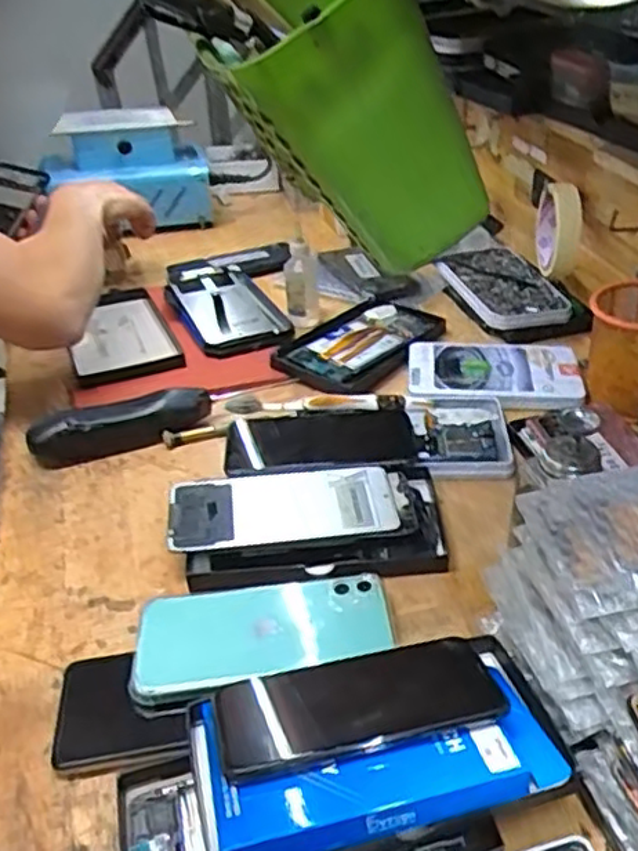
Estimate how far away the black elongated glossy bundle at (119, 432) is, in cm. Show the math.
Edges: (27, 446), (212, 403)
Actual size: about 15.7 cm
Apparent size = sqrt((212 - 27)^2 + (446 - 403)^2) = 190 px
Focal length: about 800 px
Distance from the camera = focal length * actual size / apparent size = 800 * 15.7 / 190 = 66.1 cm
